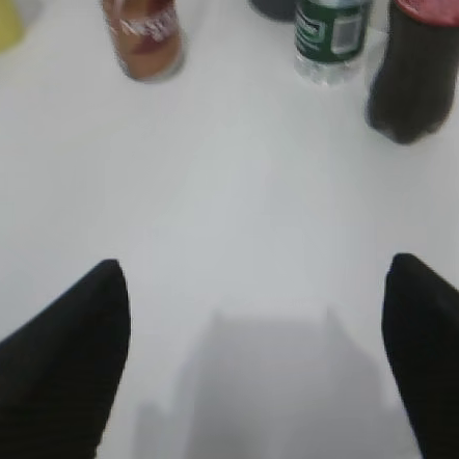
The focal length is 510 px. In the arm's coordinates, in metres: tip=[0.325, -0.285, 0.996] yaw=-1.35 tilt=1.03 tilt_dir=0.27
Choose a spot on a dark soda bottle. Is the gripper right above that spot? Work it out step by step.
Dark soda bottle: pixel (434, 48)
Where the gripper would land: (279, 425)
Offset right in the image ≈ 0.097 m
Offset up in the image ≈ 0.183 m
Image right, in the arm's axes = (cos(yaw), sin(yaw)) = (cos(-1.35), sin(-1.35)) = (0.219, -0.976)
Image up, in the arm's axes = (-sin(yaw), cos(yaw)) = (0.976, 0.219)
Move = offset right × image right + offset up × image up = 0.097 × (0.219, -0.976) + 0.183 × (0.976, 0.219) = (0.200, -0.055) m
Target = tip + move = (0.325, -0.285) + (0.200, -0.055) = (0.525, -0.340) m
Distance to move = √(0.200² + (-0.055)²) = 0.207 m
Lined up (within 0.02 m)? 0.207 ≥ 0.02, so no
